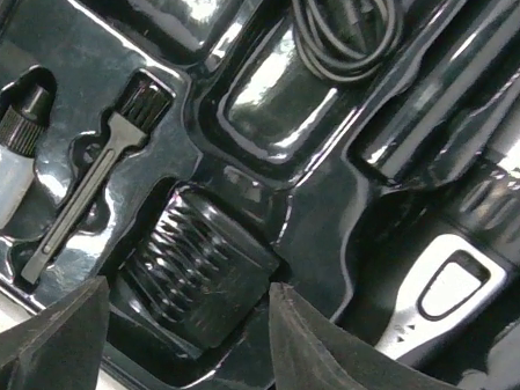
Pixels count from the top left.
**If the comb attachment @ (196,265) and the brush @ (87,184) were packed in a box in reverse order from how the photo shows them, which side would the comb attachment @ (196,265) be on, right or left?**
Left

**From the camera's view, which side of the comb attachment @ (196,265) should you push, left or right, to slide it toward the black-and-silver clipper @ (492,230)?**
Left

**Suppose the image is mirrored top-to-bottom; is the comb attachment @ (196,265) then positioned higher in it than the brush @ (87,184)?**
Yes

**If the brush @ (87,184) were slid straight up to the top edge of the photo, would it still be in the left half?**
Yes

